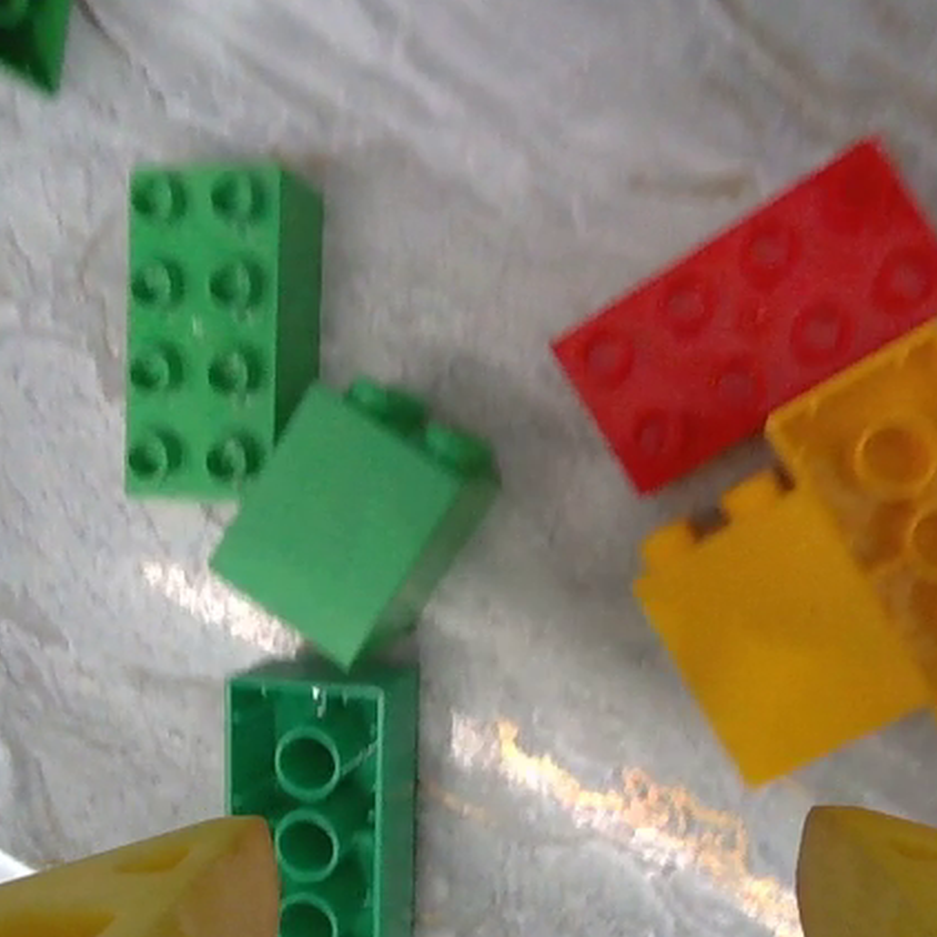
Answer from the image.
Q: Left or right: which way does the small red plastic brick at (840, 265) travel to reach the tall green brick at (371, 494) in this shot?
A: Left
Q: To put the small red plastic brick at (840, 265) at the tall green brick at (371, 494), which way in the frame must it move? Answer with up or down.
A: Down
